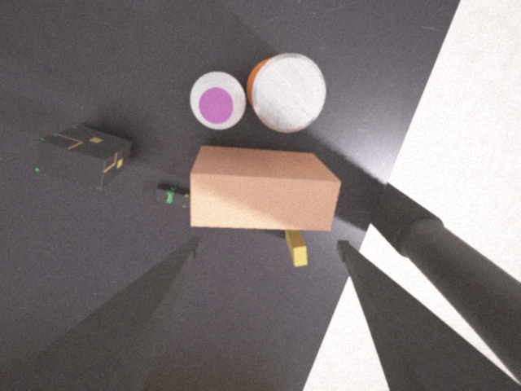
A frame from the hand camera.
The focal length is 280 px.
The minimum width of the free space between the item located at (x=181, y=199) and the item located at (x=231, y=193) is 13 mm.
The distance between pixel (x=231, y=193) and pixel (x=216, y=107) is 94 mm.
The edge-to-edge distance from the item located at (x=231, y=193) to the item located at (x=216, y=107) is 43 mm.
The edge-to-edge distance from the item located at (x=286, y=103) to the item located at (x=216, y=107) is 6 mm.
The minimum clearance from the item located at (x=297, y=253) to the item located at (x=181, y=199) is 148 mm.
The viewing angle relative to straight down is 24 degrees.
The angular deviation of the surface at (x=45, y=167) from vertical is 90 degrees.
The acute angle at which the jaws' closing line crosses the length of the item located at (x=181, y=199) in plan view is 18 degrees.
